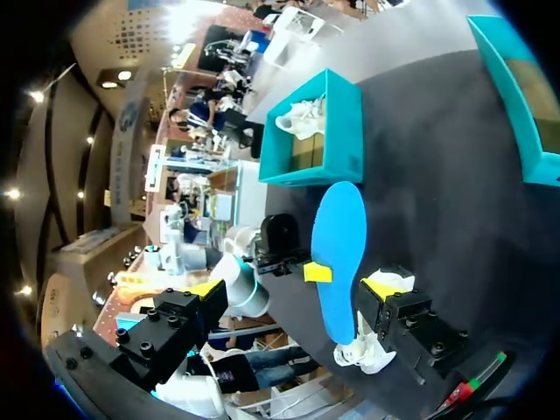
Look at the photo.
1. Report the depth value at pixel (167, 86). (Unit: metres) Roughly is fine. Tell me briefly.
The camera is separated from pixel (167, 86) by 3.9 metres.
2. Pixel (234, 269) or pixel (275, 216): which one is farther away from the camera? Tell me briefly.
When pixel (234, 269) and pixel (275, 216) are compared by camera distance, the farther is pixel (234, 269).
3. How far does pixel (172, 144) lie from the point of view of this shot in metres? Roughly is fine. Tell me briefly.
Pixel (172, 144) has a depth from the camera of 5.0 metres.
